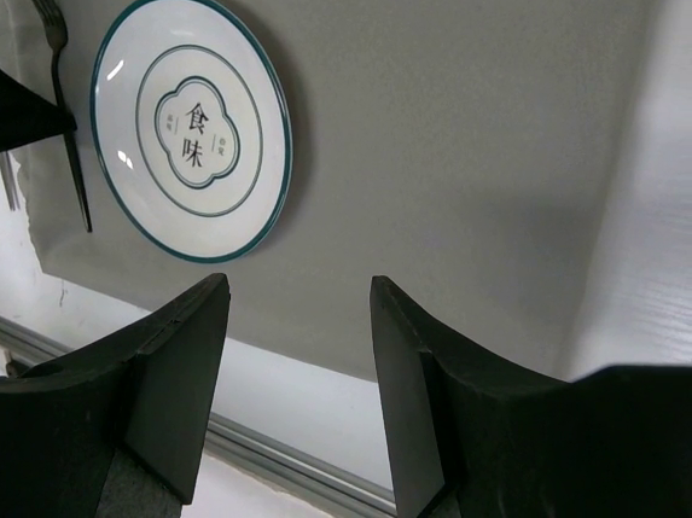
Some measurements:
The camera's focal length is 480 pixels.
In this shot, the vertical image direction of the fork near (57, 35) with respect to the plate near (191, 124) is up.
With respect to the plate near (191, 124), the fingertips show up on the right side of the frame.
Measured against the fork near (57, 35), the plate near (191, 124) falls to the right in the image.
